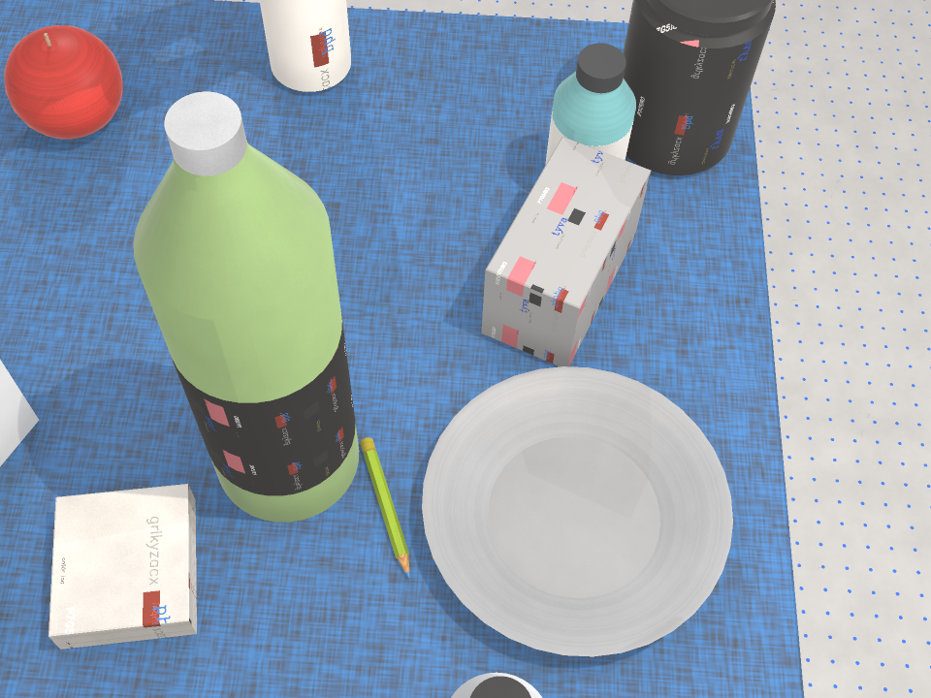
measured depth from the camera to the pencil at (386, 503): 71.3 centimetres
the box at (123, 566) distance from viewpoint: 67.1 centimetres
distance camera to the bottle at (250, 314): 51.3 centimetres
